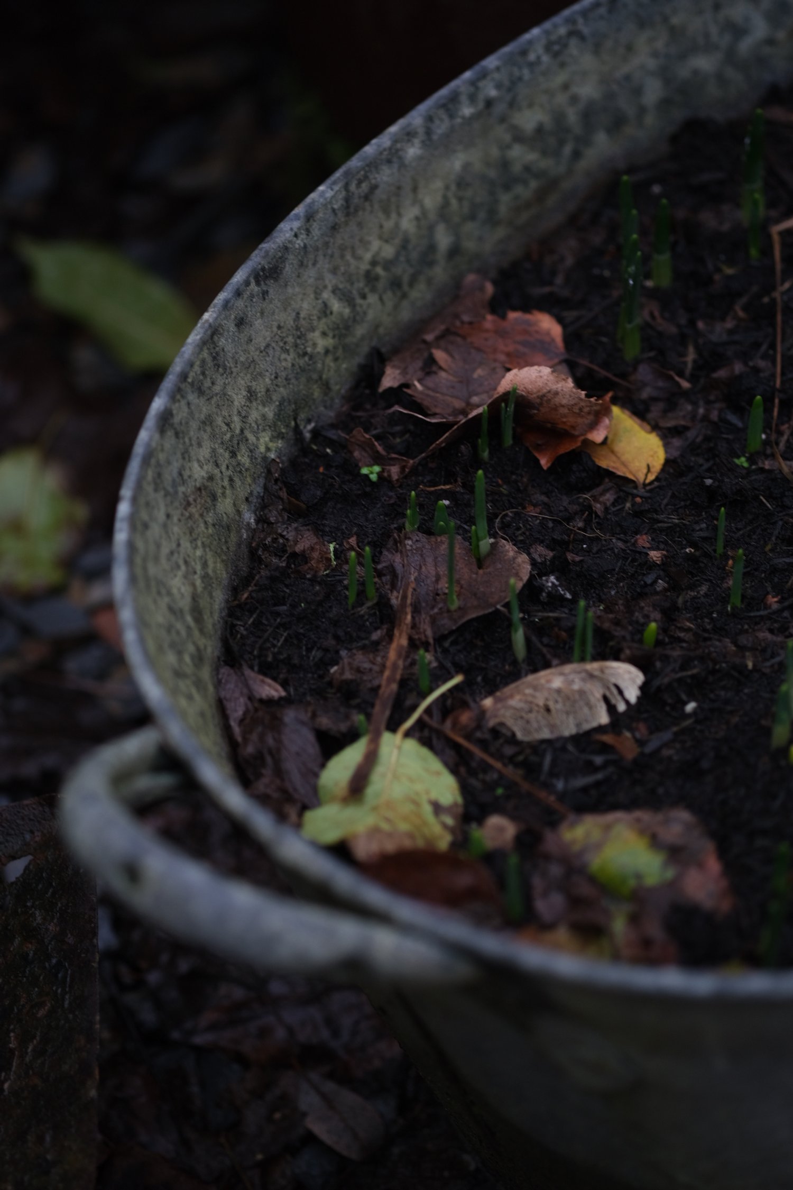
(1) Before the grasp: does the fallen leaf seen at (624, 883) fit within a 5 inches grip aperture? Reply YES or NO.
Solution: YES
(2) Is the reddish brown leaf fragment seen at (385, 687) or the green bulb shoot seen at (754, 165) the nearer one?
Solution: reddish brown leaf fragment
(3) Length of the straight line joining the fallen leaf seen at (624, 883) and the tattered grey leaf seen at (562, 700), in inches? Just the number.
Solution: 2.8
